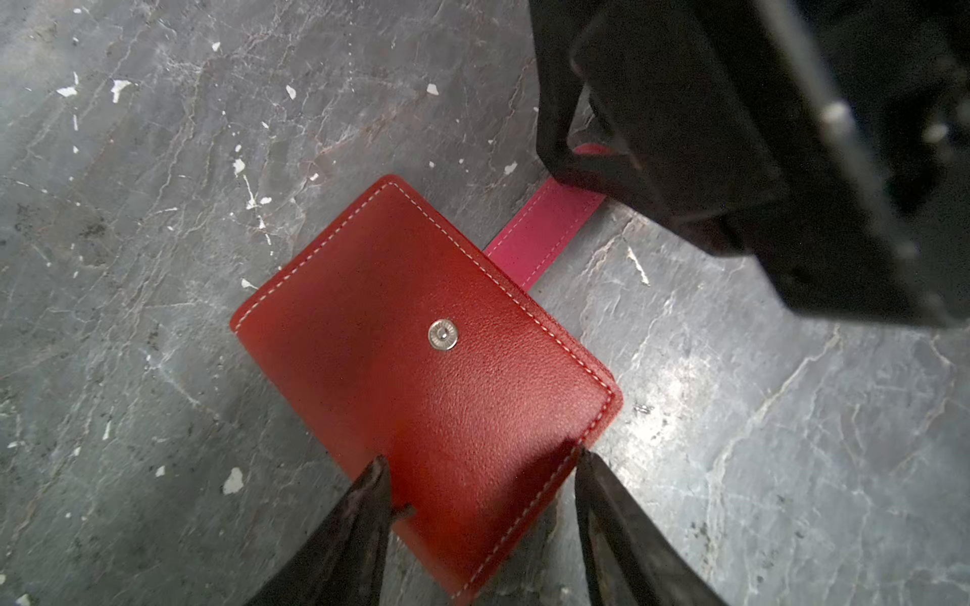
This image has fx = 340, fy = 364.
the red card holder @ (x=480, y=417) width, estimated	7.2 centimeters
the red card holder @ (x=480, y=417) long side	10.4 centimeters
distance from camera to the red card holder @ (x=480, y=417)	9.9 centimeters
